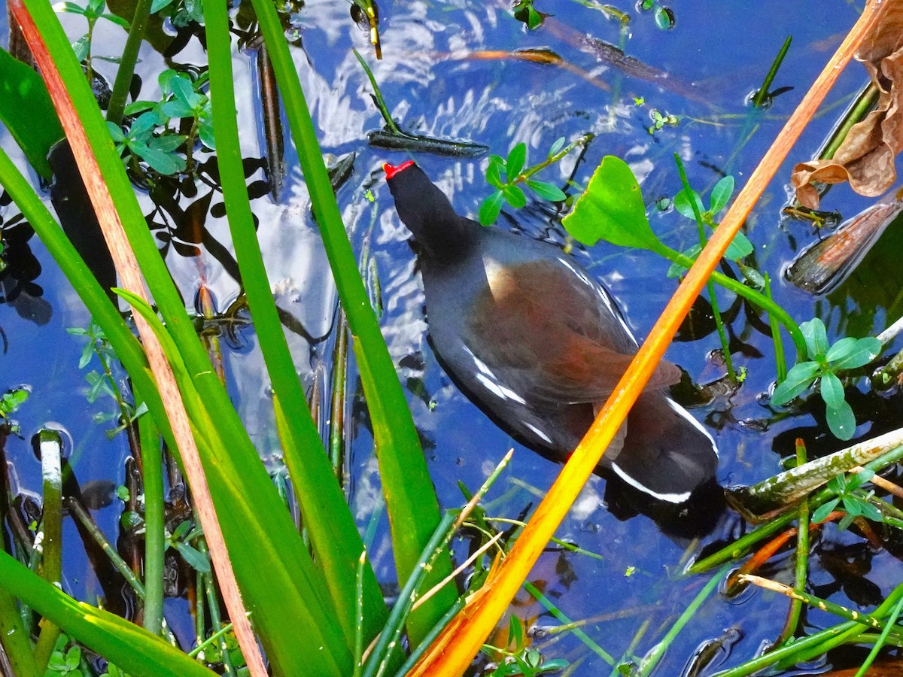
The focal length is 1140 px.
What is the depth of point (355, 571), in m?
0.69
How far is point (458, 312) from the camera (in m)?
0.85
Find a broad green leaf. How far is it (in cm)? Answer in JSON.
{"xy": [612, 209], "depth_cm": 64.8}
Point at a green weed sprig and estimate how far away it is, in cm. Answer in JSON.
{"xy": [827, 374], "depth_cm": 74.6}
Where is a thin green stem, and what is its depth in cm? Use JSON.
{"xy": [152, 523], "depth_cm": 72.6}
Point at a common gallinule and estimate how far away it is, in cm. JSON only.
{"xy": [542, 343], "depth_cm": 79.4}
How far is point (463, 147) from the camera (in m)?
0.92
